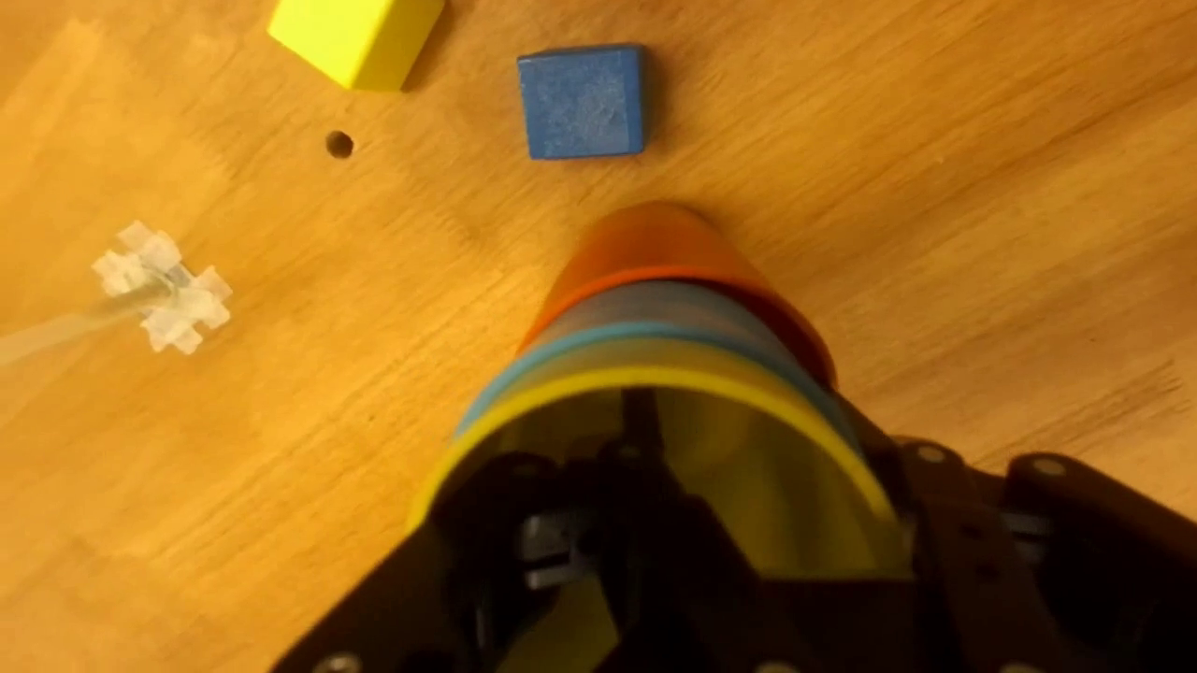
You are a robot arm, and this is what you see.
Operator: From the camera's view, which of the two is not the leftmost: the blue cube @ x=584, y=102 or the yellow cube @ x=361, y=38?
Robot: the blue cube
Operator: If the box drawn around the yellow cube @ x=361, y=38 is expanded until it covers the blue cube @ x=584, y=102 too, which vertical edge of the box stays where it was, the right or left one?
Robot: left
